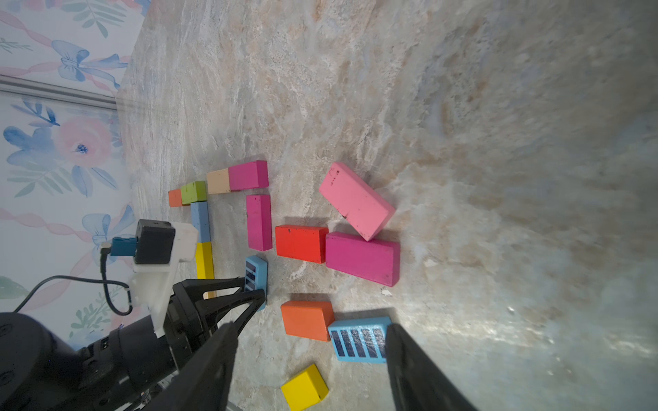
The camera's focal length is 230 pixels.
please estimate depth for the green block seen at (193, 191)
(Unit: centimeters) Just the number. 36.9
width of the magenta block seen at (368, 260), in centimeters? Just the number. 2.8
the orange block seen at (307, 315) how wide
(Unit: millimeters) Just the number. 34
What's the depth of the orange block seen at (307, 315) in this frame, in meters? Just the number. 0.230
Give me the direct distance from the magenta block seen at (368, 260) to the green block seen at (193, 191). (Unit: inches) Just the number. 12.1
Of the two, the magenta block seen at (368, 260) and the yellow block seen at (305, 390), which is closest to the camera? magenta block
